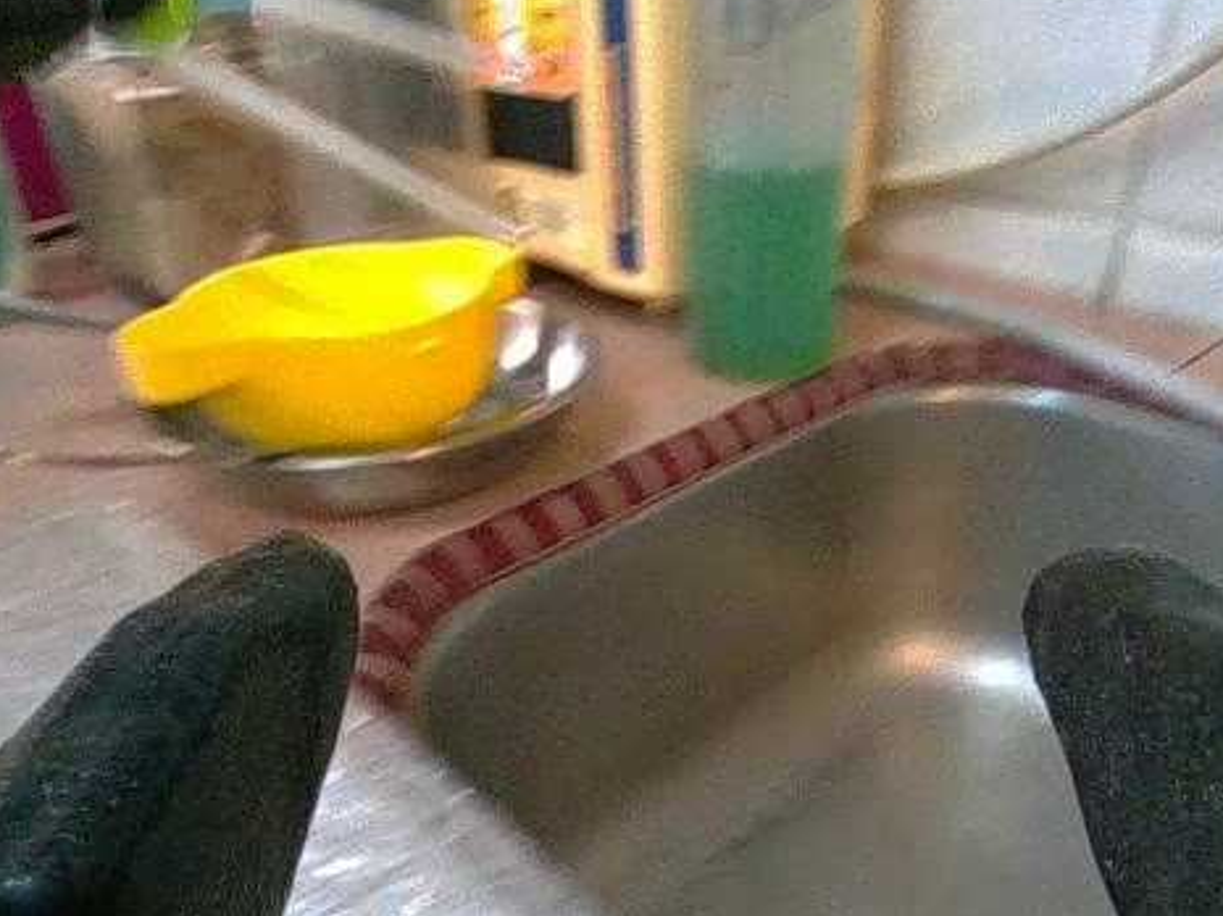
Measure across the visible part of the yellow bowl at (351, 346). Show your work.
Real size ≈ 11.7 cm
Endpoints: (119, 364), (494, 336)
Size in the image = sqrt((494 - 119)^2 + (364 - 336)^2) = 376 px
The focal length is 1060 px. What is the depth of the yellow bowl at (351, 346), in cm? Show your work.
Depth = focal length * real size / size in the image = 1060 * 11.7 / 376 = 33.0 cm
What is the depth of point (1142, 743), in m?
0.082
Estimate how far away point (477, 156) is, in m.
0.488
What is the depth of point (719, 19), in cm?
36.1
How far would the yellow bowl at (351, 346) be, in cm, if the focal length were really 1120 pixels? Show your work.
Depth = focal length * real size / size in the image = 1120 * 11.7 / 376 = 34.9 cm
